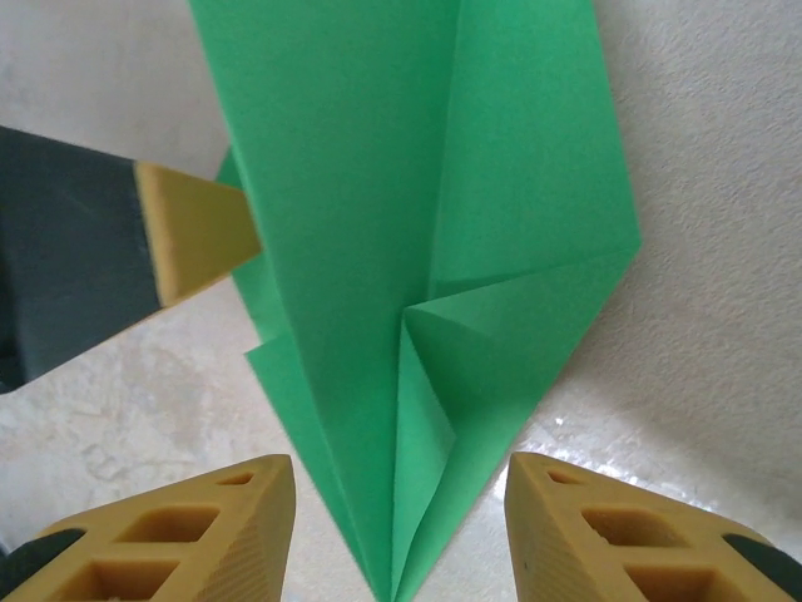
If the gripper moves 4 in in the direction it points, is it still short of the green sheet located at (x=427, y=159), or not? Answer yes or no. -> no
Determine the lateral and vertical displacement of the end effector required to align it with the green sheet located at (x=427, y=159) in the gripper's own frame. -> right 0.2 in, up 1.9 in
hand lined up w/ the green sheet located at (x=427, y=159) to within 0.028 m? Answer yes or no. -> no
